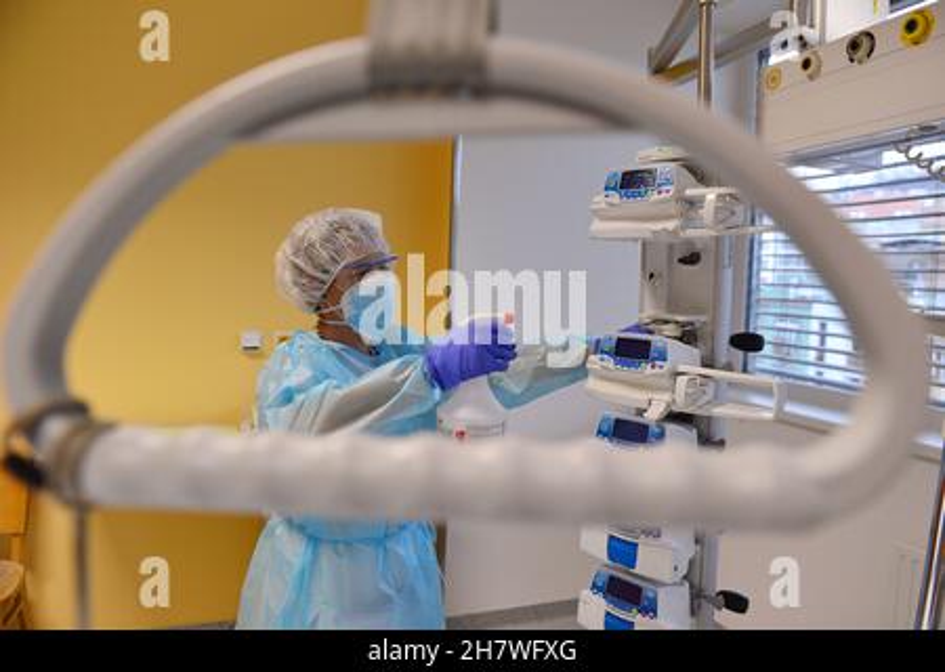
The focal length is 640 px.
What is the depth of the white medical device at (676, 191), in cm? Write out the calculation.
Endpoints: (589, 227), (766, 227)
Real span ≈ 34.4 cm
Apparent span = 766 - 589 = 177 px
Distance = focal length · real span / apparent span = 640 · 34.4 / 177 = 124.4 cm
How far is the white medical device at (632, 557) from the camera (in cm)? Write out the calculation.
Endpoints: (580, 547), (695, 549)
Real span ≈ 23.8 cm
Apparent span = √((695 - 580)² + (549 - 547)²) = 115 px
Distance = focal length · real span / apparent span = 640 · 23.8 / 115 = 132.5 cm
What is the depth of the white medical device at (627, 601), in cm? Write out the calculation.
Endpoints: (578, 598), (690, 598)
Real span ≈ 23.8 cm
Apparent span = 690 - 578 = 112 px
Distance = focal length · real span / apparent span = 640 · 23.8 / 112 = 136.0 cm
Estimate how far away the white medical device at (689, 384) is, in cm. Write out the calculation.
Endpoints: (588, 355), (778, 418)
Real span ≈ 38.7 cm
Apparent span = √((778 - 588)² + (418 - 355)²) = 200 px
Distance = focal length · real span / apparent span = 640 · 38.7 / 200 = 123.8 cm
